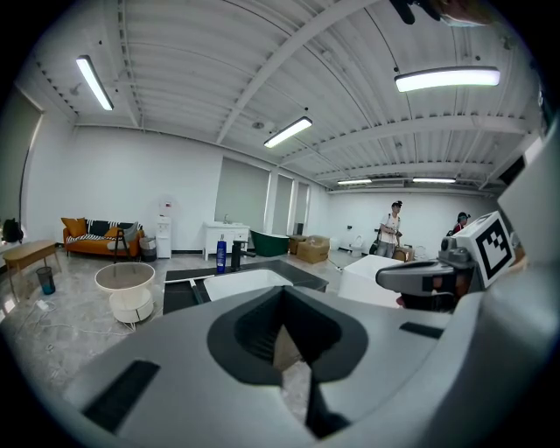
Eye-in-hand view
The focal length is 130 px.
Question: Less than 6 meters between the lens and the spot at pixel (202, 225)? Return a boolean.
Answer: True

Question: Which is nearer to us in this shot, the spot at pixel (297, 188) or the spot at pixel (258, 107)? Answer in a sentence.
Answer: Out of the spot at pixel (297, 188) and the spot at pixel (258, 107), closest to the camera is the spot at pixel (258, 107).

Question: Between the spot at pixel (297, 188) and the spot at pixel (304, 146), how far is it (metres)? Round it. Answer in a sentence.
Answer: The spot at pixel (304, 146) and the spot at pixel (297, 188) are 1.9 meters apart.

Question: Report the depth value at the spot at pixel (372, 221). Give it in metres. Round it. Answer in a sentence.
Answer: Relative to the camera, the spot at pixel (372, 221) sits at a depth of 4.4 meters.

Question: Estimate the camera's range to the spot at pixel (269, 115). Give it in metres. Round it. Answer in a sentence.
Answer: The camera's distance to the spot at pixel (269, 115) comes out to 1.9 meters.

